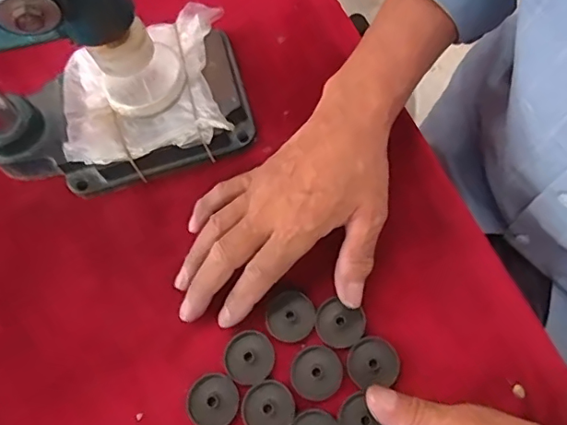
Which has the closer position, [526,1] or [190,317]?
[526,1]

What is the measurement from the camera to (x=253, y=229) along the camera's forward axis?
0.34m

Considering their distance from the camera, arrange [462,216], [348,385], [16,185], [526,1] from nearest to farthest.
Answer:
1. [526,1]
2. [348,385]
3. [462,216]
4. [16,185]

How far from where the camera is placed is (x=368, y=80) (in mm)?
346

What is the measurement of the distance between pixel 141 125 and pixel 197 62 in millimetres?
66

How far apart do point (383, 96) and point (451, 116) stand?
0.20 meters

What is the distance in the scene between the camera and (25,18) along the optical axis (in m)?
0.26

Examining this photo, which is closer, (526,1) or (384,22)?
(526,1)

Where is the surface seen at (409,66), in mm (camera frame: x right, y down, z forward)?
(86, -99, 344)

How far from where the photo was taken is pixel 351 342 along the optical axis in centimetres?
34.9

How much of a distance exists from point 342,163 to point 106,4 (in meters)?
0.17

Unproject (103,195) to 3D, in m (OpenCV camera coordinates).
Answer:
(-0.135, -0.013, 0.405)

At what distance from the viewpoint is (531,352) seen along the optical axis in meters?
0.34

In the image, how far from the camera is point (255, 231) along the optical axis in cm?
34.3

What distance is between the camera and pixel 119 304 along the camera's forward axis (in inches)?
14.84

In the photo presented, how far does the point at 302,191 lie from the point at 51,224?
0.20 m

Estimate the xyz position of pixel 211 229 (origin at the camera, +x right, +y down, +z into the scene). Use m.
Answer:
(-0.049, 0.011, 0.361)

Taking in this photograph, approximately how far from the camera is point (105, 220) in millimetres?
400

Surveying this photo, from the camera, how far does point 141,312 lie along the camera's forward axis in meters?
0.37

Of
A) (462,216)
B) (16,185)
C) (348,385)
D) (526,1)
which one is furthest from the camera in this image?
(16,185)

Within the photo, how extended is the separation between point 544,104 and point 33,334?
1.211ft

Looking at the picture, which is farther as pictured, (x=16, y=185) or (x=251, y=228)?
(x=16, y=185)

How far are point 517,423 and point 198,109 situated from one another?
0.29m
